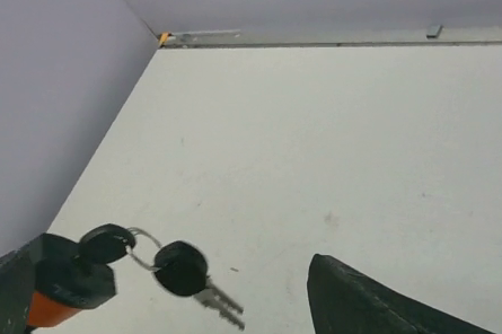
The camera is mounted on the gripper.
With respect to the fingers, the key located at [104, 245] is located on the left.
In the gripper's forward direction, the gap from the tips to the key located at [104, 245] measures 38 millimeters.
